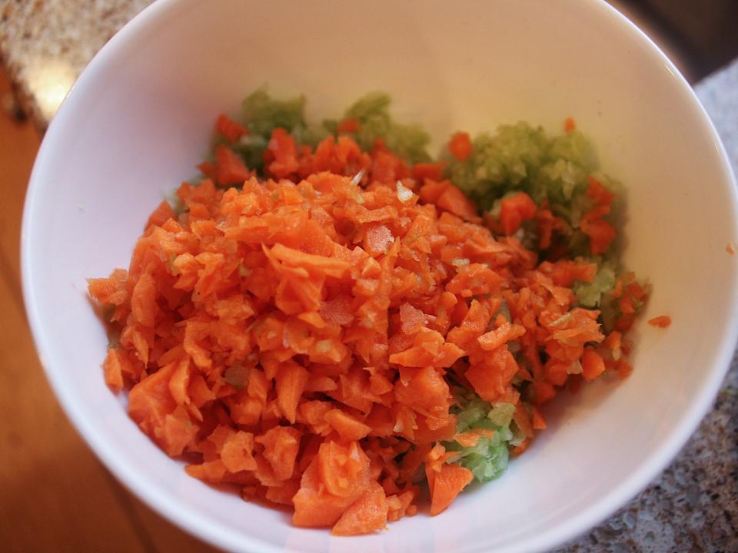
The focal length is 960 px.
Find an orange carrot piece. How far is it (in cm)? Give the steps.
Location: (290, 389)
Edge pixels: (287, 419), (293, 362)
Span in the image = sqrt((293 - 287)^2 + (419 - 362)^2) = 57 px
Actual span ≈ 1.1 cm
Distance = focal length * actual span / span in the image = 960 * 1.1 / 57 = 18.5 cm
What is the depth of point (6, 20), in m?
0.244
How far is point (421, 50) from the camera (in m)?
0.224
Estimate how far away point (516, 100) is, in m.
0.226
